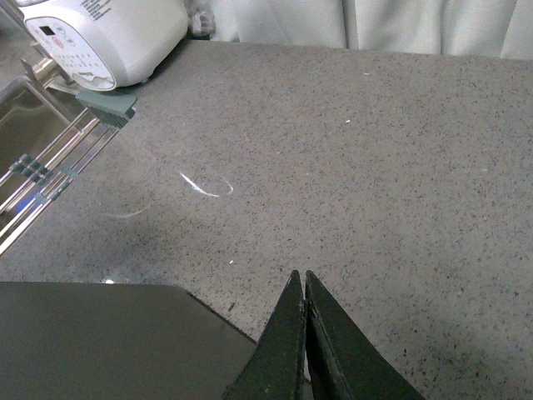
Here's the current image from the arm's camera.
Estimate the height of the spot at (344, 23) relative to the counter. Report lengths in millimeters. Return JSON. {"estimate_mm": 23}
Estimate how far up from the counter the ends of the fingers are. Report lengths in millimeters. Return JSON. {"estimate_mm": 163}
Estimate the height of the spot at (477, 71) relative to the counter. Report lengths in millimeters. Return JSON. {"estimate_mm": 0}
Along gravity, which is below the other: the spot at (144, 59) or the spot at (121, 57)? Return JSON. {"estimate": "spot at (144, 59)"}
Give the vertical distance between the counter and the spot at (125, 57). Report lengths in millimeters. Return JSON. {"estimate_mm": 63}
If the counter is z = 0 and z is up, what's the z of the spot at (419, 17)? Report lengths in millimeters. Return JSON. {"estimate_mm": 34}
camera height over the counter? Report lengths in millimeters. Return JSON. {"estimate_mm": 256}
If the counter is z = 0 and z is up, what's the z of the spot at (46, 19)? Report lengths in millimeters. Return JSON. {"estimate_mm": 146}
